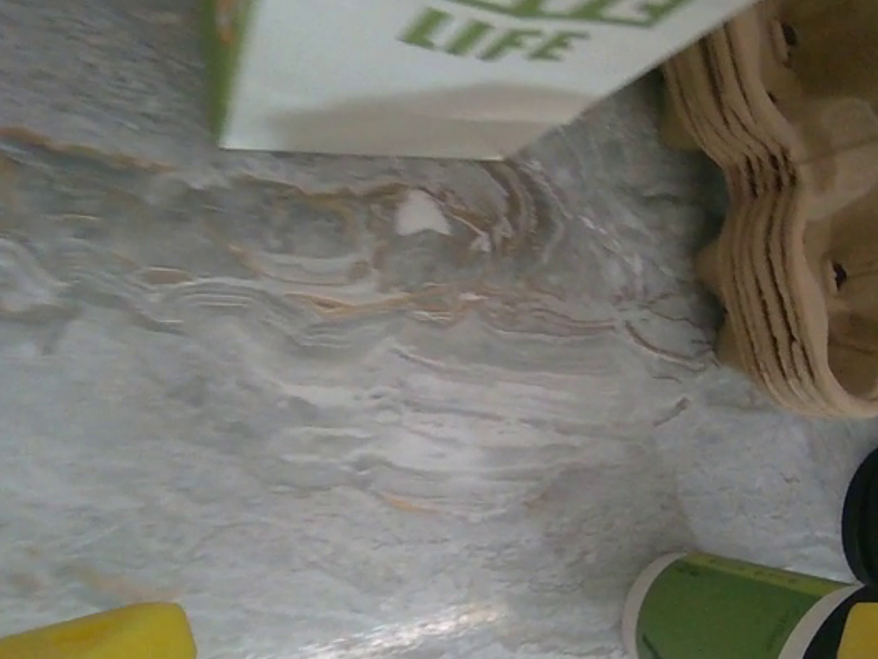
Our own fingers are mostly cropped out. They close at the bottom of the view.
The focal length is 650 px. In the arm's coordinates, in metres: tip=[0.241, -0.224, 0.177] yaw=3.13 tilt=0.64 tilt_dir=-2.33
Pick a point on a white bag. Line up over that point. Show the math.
White bag: pixel (344, 75)
Where the gripper would land: (312, 494)
Offset right in the image ≈ -0.006 m (measured in the arm's xy plane; from this camera angle, the point appears right of the landing spot)
Offset up in the image ≈ 0.119 m
Image right, in the arm's axes = (cos(yaw), sin(yaw)) = (cos(3.13), sin(3.13)) = (-1.000, 0.012)
Image up, in the arm's axes = (-sin(yaw), cos(yaw)) = (-0.012, -1.000)
Move = offset right × image right + offset up × image up = -0.006 × (-1.000, 0.012) + 0.119 × (-0.012, -1.000) = (0.005, -0.119) m
Target = tip + move = (0.241, -0.224) + (0.005, -0.119) = (0.246, -0.343) m
Distance to move = √(0.005² + (-0.119)²) = 0.119 m
Already lined up (within 0.02 m)? 0.119 ≥ 0.02, so no
